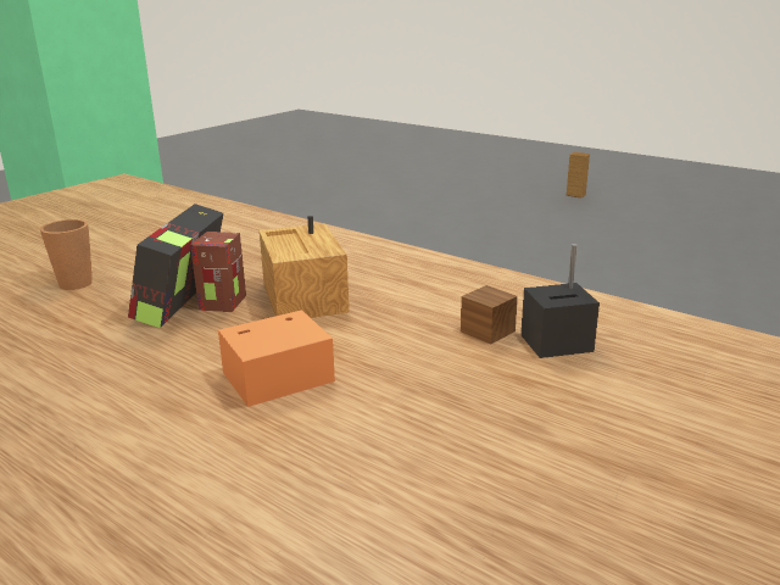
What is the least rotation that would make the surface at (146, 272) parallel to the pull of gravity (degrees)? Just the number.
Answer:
0
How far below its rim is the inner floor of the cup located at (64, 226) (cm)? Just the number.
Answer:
7.9
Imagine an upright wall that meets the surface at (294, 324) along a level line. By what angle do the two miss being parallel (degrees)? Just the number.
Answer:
88
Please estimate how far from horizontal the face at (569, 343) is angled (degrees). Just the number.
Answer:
90
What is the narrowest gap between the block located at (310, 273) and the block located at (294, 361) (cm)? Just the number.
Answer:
8.0
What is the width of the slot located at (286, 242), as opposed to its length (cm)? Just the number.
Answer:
3.9
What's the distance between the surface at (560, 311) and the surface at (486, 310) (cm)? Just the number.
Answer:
8.1
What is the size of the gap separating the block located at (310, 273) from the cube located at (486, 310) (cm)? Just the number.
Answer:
14.2
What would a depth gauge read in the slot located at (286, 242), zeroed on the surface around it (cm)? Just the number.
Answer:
0.6
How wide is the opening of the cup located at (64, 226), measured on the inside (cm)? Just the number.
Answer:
5.1
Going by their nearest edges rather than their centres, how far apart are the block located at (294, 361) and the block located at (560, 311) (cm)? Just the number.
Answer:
22.1
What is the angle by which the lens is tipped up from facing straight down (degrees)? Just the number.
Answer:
66
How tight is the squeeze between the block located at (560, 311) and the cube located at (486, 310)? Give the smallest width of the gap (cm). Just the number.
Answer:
1.0
